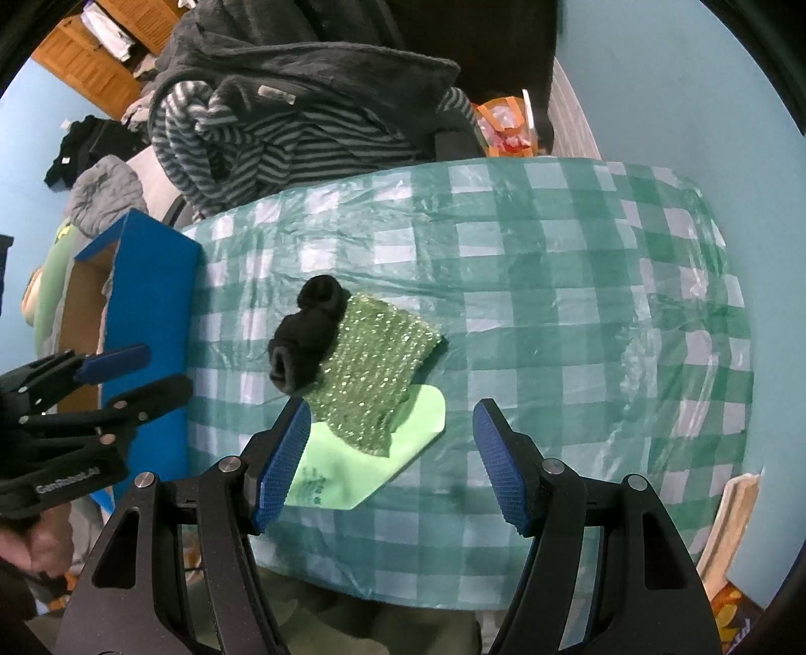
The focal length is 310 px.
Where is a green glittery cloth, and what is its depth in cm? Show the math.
Position in the image: (382, 342)
Edge pixels: (341, 438), (399, 309)
Size in pixels = √((399 - 341)² + (438 - 309)²) = 141 px
Physical size ≈ 10.5 cm
Distance from the camera = focal length · physical size / size in pixels = 310 · 10.5 / 141 = 23.1 cm
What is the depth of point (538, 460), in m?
0.08
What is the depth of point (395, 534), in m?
0.21
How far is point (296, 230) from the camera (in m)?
0.28
